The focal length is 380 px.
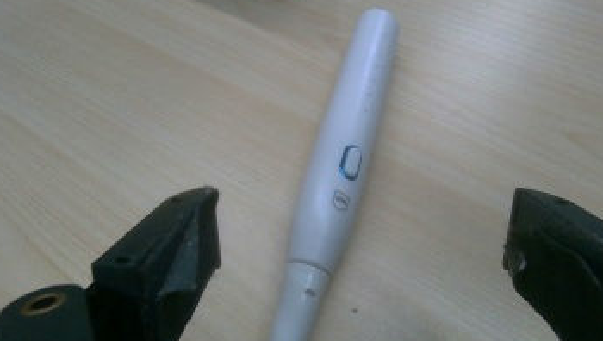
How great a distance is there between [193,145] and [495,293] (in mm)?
148

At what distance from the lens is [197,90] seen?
21.1cm

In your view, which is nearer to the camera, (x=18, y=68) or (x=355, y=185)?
(x=355, y=185)

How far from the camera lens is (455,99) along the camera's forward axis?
7.71 inches

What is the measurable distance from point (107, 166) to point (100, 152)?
1.0 cm

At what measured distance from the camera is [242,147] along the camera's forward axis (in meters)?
0.185

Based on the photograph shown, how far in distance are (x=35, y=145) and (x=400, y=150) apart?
0.591 ft

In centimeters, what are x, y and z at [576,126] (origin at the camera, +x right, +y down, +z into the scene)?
(13.9, -2.2, 18.0)

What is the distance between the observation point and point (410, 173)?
170 millimetres

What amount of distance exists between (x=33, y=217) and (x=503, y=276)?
198 millimetres

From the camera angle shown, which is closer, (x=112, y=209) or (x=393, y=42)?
(x=112, y=209)

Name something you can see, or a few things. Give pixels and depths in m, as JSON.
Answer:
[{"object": "white electric toothbrush handle", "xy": [341, 164], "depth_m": 0.158}]

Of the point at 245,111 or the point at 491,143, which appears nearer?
the point at 491,143

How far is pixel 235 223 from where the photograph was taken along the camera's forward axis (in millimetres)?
160

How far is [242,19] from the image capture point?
24.9 cm

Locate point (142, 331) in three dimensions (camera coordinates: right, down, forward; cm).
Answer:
(-2.8, 2.8, 6.6)

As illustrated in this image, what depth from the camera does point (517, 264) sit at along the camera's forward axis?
0.085 metres

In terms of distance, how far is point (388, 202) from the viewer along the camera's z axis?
0.530 feet
